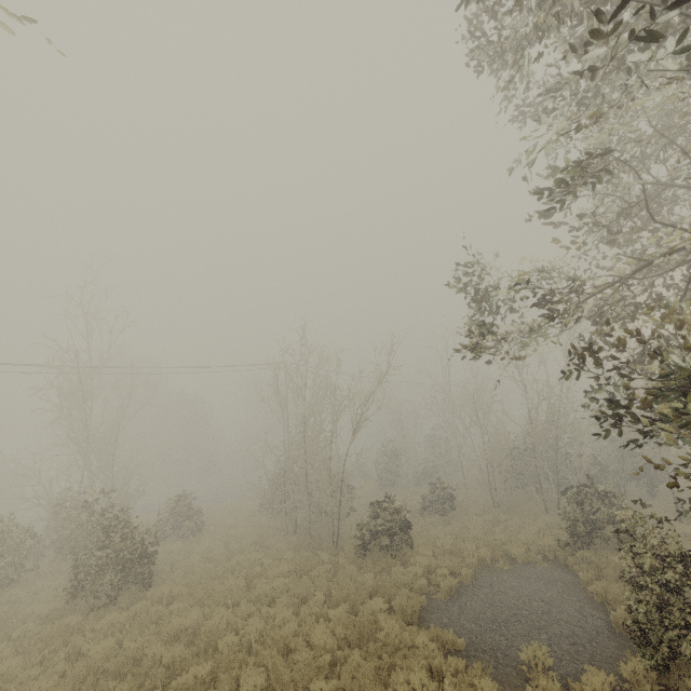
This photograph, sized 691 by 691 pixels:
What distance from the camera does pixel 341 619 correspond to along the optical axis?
9750 millimetres

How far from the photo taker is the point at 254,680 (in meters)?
7.70

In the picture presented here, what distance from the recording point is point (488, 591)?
1145 cm

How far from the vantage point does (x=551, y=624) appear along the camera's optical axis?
9.30m

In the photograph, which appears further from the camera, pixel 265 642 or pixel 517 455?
pixel 517 455

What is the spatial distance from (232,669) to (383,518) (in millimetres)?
7849

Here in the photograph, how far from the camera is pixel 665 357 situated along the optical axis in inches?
158

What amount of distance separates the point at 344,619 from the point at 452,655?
129 inches

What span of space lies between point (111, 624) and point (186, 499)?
10886mm

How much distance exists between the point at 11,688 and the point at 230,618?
4912 mm

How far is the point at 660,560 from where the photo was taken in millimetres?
6895

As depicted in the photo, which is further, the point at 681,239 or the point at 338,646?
the point at 338,646

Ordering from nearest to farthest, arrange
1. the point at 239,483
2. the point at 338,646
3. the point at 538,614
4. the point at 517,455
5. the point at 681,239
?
the point at 681,239, the point at 338,646, the point at 538,614, the point at 517,455, the point at 239,483

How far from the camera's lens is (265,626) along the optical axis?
970 centimetres

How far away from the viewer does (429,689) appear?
22.6 ft

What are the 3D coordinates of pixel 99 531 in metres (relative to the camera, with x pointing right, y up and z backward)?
(-10.05, -7.62, -14.14)

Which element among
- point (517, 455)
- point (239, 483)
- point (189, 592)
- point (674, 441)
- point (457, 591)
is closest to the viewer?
point (674, 441)

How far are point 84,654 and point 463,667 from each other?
32.6ft

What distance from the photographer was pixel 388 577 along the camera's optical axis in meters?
12.7

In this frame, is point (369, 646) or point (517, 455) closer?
point (369, 646)

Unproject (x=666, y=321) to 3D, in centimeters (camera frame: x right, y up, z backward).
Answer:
(365, 28, -393)

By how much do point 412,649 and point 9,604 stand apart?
15.4 meters
